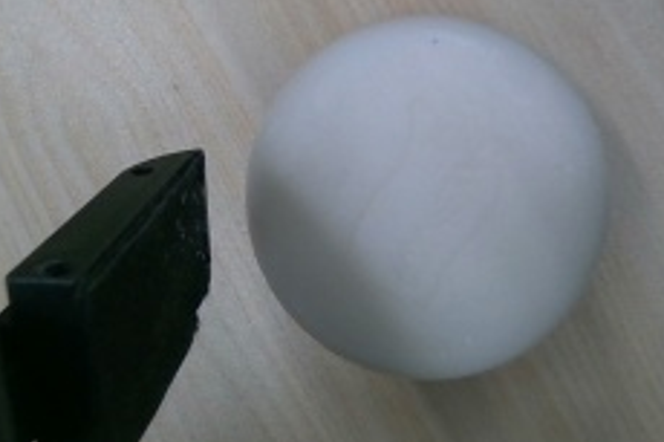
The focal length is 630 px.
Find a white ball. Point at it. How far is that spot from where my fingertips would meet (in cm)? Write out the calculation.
Where the fingertips would meet: pixel (429, 174), depth ≈ 11.2 cm
White ball: pixel (428, 166), depth ≈ 10.6 cm
Ahead = object depth - fingertip depth = 10.6 - 11.2 = -0.6 cm
Right of the fingertips ≈ -0.1 cm
Down from the fingertips ≈ -0.2 cm
Total distance = √(ahead² + right² + down²) = √((-0.6)² + (-0.1)² + (-0.2)²) = 0.6 cm
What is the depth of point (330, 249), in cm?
10.7
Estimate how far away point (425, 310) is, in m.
0.106
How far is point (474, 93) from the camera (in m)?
0.107
